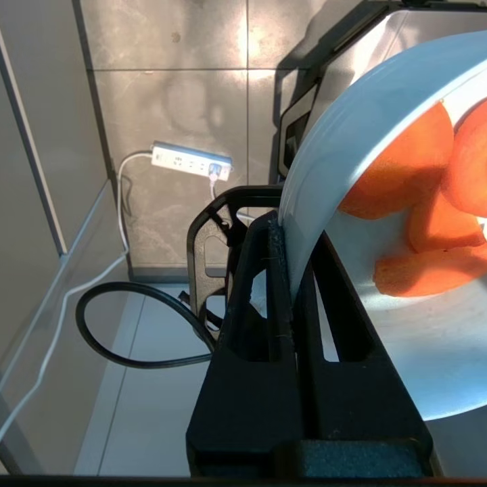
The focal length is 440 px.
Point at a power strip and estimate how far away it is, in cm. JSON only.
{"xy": [184, 159], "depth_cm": 115.0}
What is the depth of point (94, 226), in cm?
98.6
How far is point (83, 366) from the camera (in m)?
0.906
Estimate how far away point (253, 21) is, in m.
0.979
